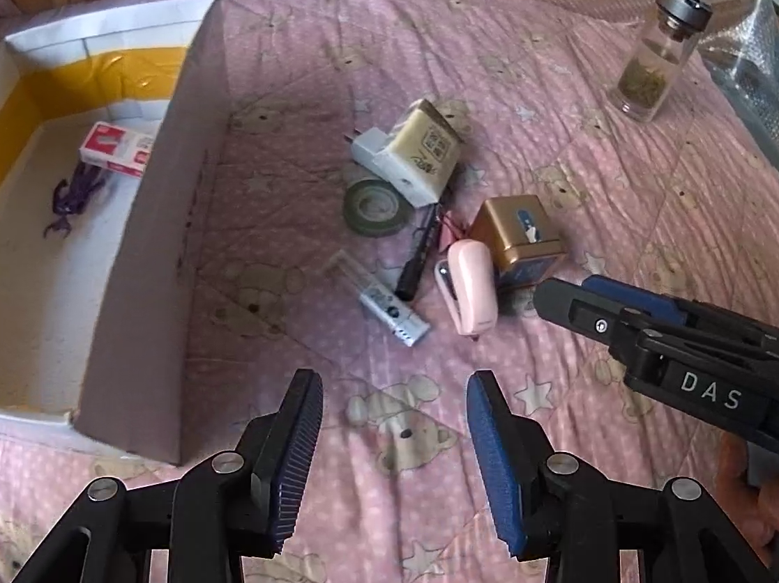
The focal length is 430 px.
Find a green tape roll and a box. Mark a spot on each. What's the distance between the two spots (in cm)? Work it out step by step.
Green tape roll: pixel (374, 209), depth ≈ 32.1 cm
Box: pixel (111, 146), depth ≈ 28.7 cm
Difference across the image ≈ 22.2 cm
Depth difference = 32.1 - 28.7 = 3.4 cm
Straight-line distance = sqrt(difference across the image^2 + depth difference^2) = sqrt(22.2^2 + 3.4^2) = 22.5 cm
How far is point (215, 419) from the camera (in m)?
0.229
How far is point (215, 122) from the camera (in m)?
0.296
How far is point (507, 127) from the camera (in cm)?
39.7
